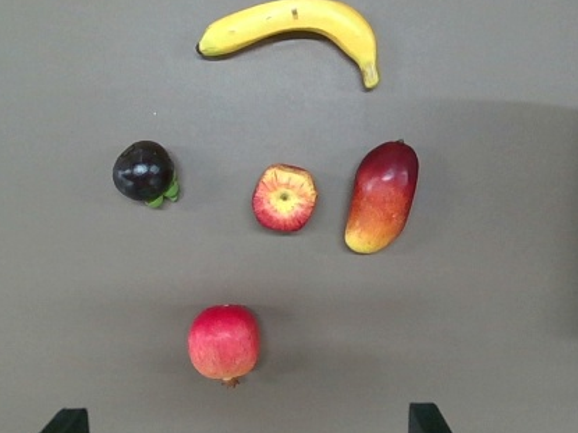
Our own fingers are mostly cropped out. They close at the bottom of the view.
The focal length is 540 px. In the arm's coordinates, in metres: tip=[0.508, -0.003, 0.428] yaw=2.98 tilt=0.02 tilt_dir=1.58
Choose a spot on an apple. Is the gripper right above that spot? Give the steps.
Apple: at (284, 198)
Spot straight below the gripper: (275, 233)
Gap right in the image ≈ 0.009 m
Gap up in the image ≈ 0.036 m
Image right, in the arm's axes = (cos(yaw), sin(yaw)) = (cos(2.98), sin(2.98)) = (-0.987, 0.161)
Image up, in the arm's axes = (-sin(yaw), cos(yaw)) = (-0.161, -0.987)
Move = gap right × image right + gap up × image up = 0.009 × (-0.987, 0.161) + 0.036 × (-0.161, -0.987) = (-0.015, -0.034) m
New position = tip + move = (0.508, -0.003) + (-0.015, -0.034) = (0.493, -0.037) m
Distance to move = √((-0.015)² + (-0.034)²) = 0.037 m
Lined up (within 0.02 m)? 0.037 ≥ 0.02, so no
